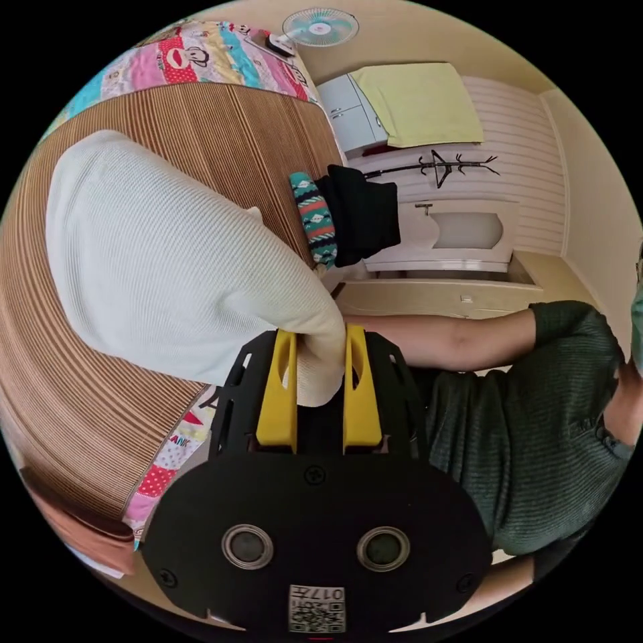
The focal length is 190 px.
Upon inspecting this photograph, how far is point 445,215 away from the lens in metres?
1.687

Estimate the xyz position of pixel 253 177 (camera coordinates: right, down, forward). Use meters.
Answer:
(-0.224, -0.474, 0.460)

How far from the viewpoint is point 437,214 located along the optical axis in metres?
1.731

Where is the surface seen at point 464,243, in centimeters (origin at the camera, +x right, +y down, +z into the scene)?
(170.3, -103.1, 178.9)

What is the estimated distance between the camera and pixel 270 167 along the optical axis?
1.630 feet

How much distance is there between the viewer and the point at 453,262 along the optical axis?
202.6 centimetres

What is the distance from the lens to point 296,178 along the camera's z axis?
561mm

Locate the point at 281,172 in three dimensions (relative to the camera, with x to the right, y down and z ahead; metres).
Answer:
(-0.156, -0.568, 0.541)

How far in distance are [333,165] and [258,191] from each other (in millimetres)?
344

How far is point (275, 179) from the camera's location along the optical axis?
52.9cm

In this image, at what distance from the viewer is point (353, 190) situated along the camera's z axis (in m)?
0.626

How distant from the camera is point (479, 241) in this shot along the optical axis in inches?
65.83

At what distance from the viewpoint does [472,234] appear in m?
1.665
